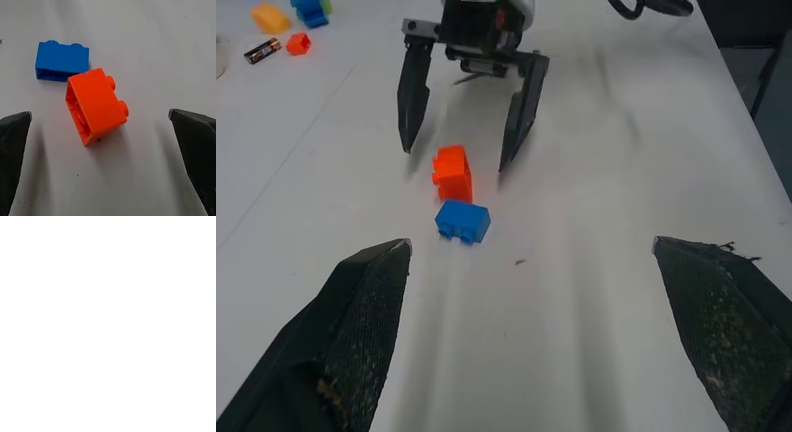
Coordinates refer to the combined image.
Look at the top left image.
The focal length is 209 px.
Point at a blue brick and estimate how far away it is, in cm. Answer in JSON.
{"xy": [61, 61], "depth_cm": 12.7}
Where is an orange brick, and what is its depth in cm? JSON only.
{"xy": [95, 104], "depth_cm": 10.2}
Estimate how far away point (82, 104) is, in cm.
10.1
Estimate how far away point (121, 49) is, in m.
0.16
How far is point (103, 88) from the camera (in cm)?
10.5
